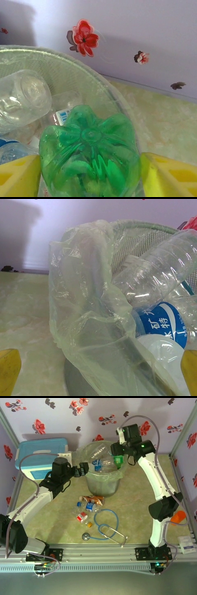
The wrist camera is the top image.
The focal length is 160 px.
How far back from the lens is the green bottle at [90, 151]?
8.5 cm
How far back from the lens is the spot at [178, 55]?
38.3 cm
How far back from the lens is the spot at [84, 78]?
17.4 cm
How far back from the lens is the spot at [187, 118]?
45.6 cm
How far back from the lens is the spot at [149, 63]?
42.8 cm
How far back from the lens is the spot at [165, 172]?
6.9 cm
